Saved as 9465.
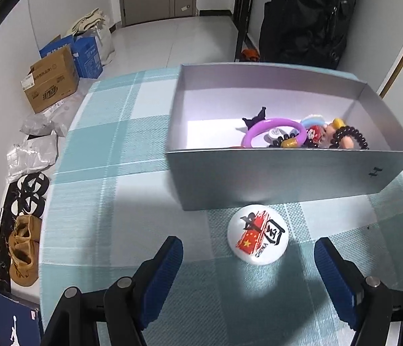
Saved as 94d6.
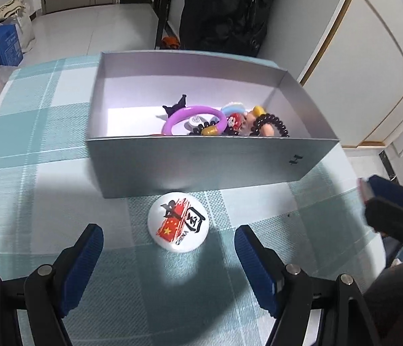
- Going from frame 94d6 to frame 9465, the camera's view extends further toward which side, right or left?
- Left
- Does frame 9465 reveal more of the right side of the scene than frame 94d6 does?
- No
